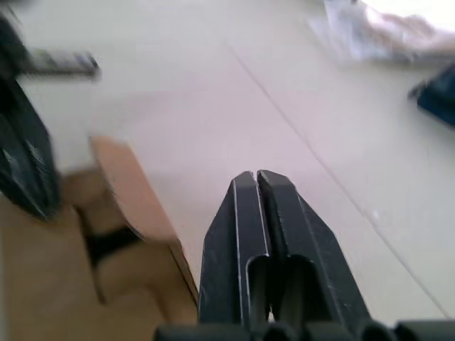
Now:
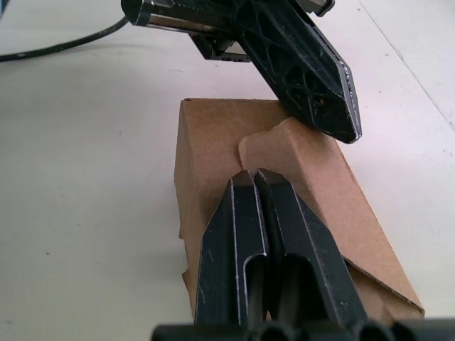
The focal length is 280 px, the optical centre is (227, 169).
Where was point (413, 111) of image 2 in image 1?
[277, 131]
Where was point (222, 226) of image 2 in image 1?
on the gripper
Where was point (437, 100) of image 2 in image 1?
[296, 117]
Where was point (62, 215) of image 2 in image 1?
out of view
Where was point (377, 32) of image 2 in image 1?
[242, 66]
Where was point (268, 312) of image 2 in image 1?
on the gripper
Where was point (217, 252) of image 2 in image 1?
on the gripper
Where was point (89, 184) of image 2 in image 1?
out of view
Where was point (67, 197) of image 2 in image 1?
out of view
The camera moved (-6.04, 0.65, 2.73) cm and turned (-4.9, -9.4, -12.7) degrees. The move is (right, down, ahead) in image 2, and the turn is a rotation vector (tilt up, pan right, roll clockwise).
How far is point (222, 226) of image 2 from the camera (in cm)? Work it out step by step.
In image 1: it moves with the camera, so can't triangulate
Depth ≈ 6.6 cm
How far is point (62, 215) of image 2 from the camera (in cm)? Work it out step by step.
In image 1: out of view, so can't triangulate
Depth ≈ 15.6 cm
